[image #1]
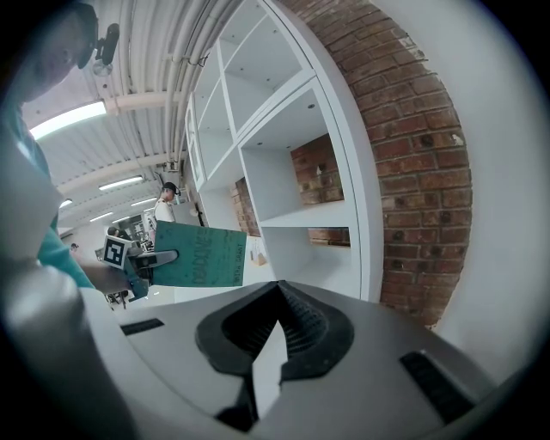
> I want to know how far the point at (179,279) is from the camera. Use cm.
Estimated at 27.8 cm.
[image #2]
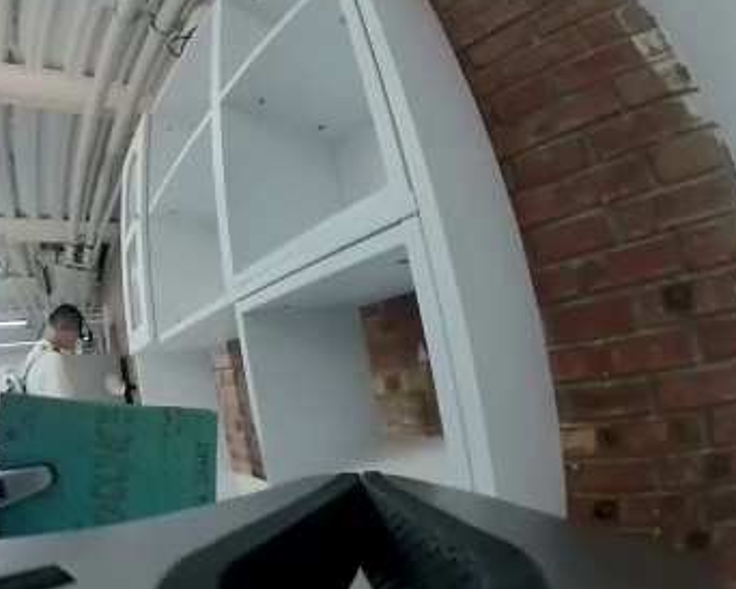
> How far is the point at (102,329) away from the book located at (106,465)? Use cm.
381.3 cm
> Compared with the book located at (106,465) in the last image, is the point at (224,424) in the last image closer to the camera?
No.
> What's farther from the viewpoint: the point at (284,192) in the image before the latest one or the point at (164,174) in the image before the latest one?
The more distant is the point at (164,174) in the image before the latest one.
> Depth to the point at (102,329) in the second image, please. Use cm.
Depth: 298.3 cm.
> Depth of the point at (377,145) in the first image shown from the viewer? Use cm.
Depth: 32.4 cm.
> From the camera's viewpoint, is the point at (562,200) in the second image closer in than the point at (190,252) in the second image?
Yes.
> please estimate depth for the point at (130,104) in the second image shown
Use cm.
130.8 cm from the camera.
